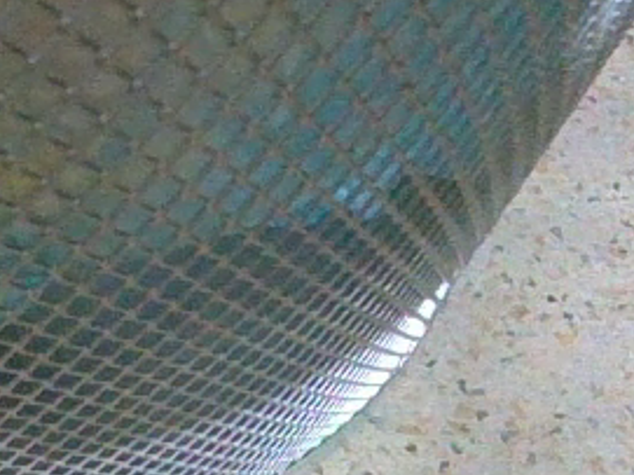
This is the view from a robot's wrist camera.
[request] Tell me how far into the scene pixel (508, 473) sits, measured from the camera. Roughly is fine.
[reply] 7 inches.
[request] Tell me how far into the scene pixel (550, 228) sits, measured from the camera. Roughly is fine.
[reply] Roughly 9 inches from the viewpoint.
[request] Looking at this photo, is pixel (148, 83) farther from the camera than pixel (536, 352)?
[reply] No
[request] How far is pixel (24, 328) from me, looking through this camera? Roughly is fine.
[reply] Depth: 3 inches.
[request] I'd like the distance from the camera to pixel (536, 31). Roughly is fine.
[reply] 4 inches, roughly.
